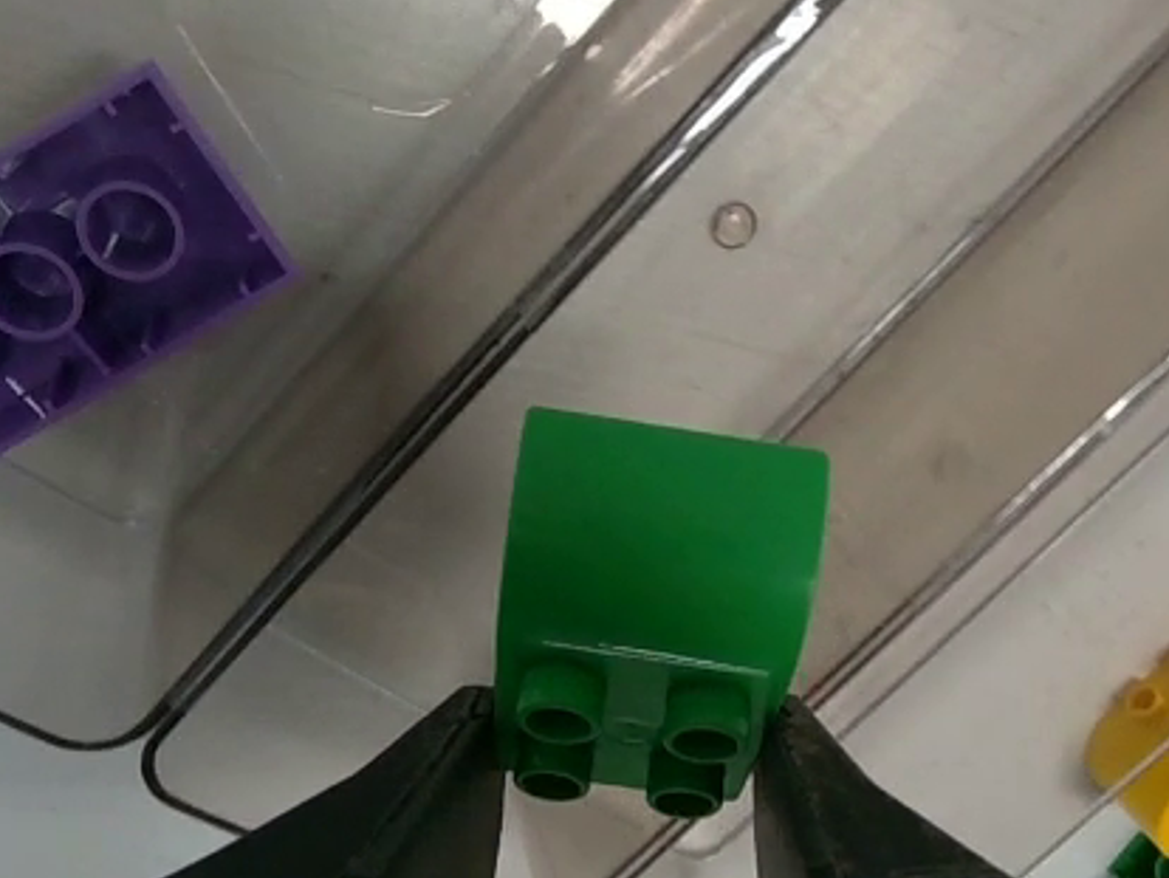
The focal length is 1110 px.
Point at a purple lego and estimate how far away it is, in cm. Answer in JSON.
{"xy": [88, 249], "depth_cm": 14.7}
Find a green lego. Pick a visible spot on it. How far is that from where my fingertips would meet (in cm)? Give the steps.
Where the fingertips would meet: pixel (627, 717), depth ≈ 14.9 cm
Green lego: pixel (662, 568), depth ≈ 10.9 cm
Ahead = object depth - fingertip depth = 10.9 - 14.9 = -4.0 cm
Right of the fingertips ≈ 0.5 cm
Down from the fingertips ≈ -1.9 cm
Straight-line distance = √(ahead² + right² + down²) = √((-4.0)² + 0.5² + (-1.9)²) = 4.5 cm
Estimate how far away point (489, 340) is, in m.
0.136
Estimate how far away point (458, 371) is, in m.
0.136
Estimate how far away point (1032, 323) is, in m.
0.229
